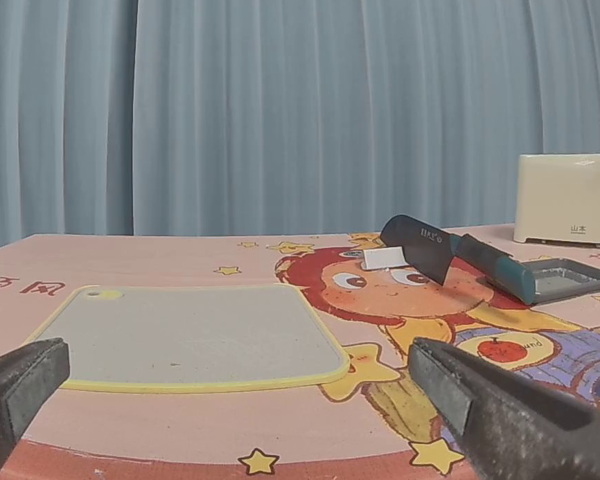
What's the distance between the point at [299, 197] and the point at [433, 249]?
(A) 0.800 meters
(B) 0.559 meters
A
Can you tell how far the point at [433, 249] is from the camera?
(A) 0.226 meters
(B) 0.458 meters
B
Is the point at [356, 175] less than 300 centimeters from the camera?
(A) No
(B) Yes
B
